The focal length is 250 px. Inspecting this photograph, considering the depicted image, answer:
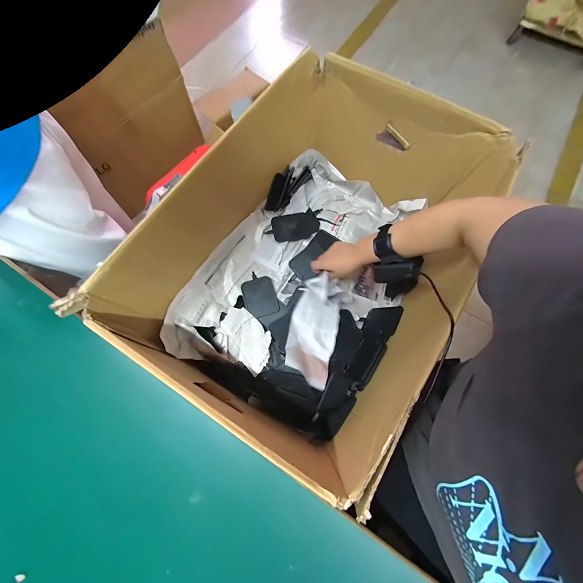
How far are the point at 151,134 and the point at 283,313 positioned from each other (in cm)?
101.9

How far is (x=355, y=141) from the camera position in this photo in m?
0.62

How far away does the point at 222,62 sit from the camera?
186.0 cm

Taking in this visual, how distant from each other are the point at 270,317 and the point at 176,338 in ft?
0.70

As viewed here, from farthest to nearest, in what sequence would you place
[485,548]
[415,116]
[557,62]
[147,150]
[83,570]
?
[557,62] > [147,150] > [415,116] > [83,570] > [485,548]

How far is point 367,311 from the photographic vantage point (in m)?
0.66

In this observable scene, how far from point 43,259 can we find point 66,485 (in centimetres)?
36.9

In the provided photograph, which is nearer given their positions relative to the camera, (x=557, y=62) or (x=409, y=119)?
(x=409, y=119)

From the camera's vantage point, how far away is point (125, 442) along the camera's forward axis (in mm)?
376

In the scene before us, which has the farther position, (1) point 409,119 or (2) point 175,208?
(1) point 409,119

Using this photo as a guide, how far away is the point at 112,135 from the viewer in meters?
0.99

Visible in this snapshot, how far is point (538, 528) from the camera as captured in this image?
0.18 metres

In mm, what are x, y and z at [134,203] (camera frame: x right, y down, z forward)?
(-730, -410, 1166)

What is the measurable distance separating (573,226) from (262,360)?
0.52 m

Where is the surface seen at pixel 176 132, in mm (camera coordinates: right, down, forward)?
(-515, -713, 1125)

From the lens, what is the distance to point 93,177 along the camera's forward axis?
627 mm

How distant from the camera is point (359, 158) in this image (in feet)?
2.13

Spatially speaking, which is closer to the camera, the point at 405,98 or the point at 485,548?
the point at 485,548

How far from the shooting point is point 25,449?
0.33 m

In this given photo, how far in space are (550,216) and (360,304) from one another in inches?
17.46

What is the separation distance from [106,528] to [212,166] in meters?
0.57

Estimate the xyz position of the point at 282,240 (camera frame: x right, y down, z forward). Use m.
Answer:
(-0.024, -0.139, 0.686)

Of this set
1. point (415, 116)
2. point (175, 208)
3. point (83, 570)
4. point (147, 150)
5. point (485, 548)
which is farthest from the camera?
point (147, 150)
